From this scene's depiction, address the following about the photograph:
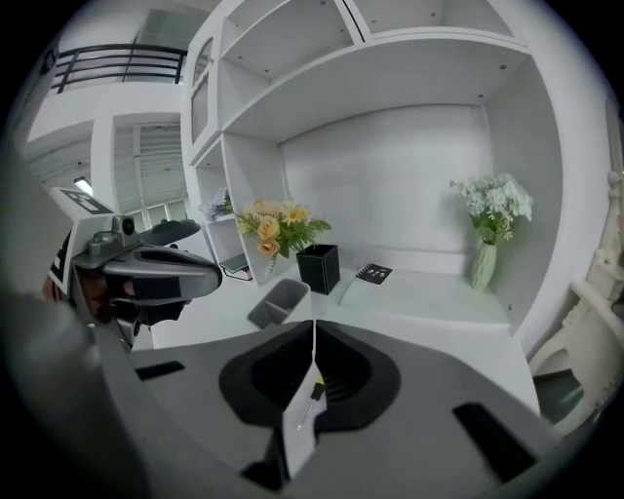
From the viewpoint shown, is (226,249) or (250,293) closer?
(250,293)

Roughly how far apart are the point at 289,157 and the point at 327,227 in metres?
0.39

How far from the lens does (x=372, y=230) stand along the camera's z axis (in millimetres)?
456

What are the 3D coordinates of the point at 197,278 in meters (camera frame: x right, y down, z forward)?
(-0.100, 0.025, 0.107)

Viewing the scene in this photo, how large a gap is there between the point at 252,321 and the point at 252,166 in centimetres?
45.2

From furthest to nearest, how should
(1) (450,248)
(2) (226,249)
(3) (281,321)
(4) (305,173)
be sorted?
1. (2) (226,249)
2. (4) (305,173)
3. (1) (450,248)
4. (3) (281,321)

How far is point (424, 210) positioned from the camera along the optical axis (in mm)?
355

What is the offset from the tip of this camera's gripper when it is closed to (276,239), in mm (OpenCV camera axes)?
(-67, -73, 181)

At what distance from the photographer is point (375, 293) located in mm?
343

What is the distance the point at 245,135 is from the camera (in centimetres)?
38.0

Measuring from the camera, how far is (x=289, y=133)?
43.2 centimetres

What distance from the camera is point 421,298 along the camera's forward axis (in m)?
0.29

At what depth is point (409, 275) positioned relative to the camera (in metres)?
0.39

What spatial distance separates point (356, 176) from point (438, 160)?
0.24 metres

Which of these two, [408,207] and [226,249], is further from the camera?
[226,249]

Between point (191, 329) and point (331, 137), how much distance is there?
72.8 centimetres

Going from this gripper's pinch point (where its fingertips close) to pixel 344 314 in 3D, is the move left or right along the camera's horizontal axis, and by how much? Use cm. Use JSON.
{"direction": "right", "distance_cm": 7.8}

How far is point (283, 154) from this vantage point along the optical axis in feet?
1.72

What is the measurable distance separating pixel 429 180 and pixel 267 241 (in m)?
0.44

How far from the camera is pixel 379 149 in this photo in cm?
35.9

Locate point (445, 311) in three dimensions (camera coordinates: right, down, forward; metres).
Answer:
(0.281, 0.133, 0.240)

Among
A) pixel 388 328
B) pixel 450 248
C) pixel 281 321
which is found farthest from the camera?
pixel 450 248

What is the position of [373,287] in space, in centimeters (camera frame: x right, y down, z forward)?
(16.0, 10.1, 37.0)

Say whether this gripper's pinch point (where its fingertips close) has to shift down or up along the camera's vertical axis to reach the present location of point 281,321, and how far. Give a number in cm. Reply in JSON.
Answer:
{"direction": "down", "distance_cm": 10.2}

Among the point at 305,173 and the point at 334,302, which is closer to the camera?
the point at 334,302

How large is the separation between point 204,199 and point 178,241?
1.525 feet

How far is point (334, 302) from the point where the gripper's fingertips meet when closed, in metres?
0.28
